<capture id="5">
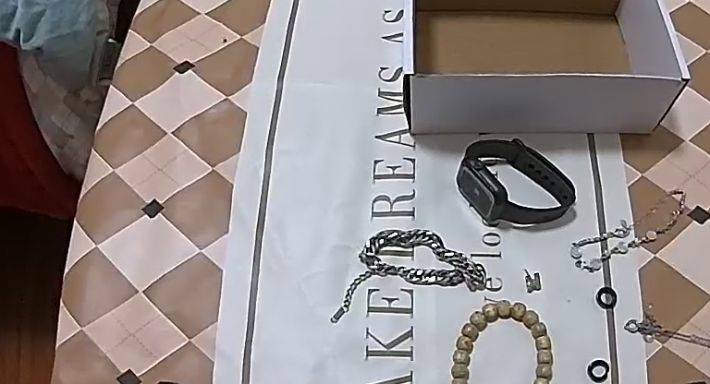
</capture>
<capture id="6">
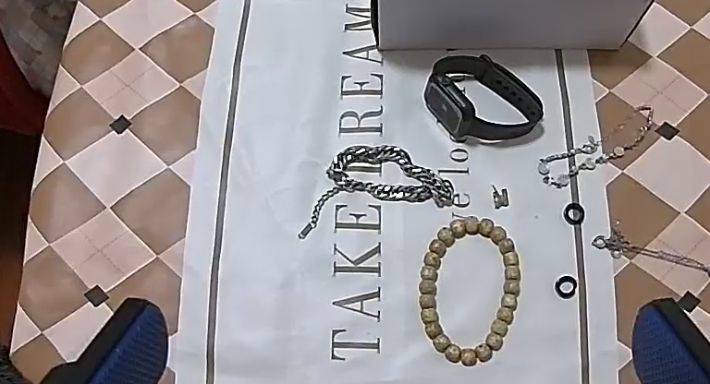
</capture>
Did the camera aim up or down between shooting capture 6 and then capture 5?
Up.

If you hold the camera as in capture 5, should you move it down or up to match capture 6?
Down.

